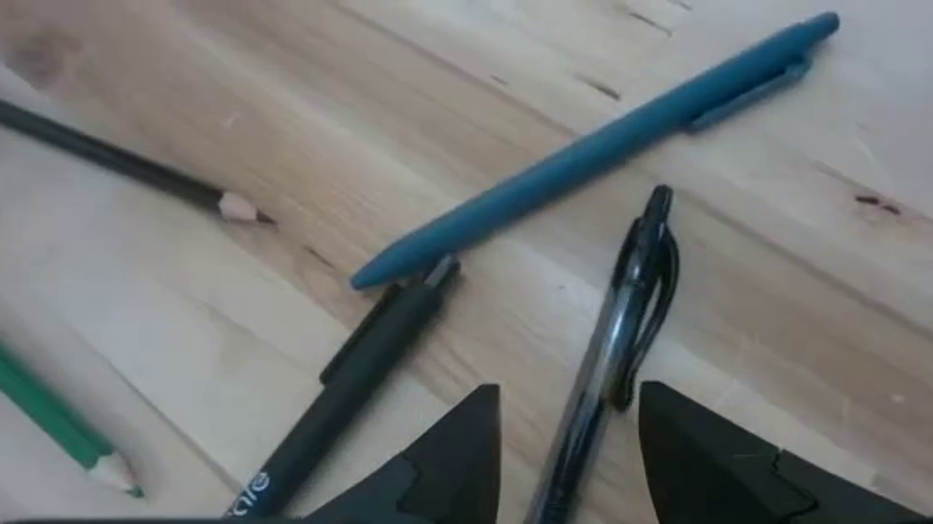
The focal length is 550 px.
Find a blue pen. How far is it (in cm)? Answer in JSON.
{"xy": [766, 68], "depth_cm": 14.4}
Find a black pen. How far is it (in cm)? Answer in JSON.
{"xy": [394, 323], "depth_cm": 13.0}
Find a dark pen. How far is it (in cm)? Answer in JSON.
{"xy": [639, 296], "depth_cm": 12.9}
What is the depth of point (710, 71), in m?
0.14
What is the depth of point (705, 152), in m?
0.14
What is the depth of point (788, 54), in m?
0.14
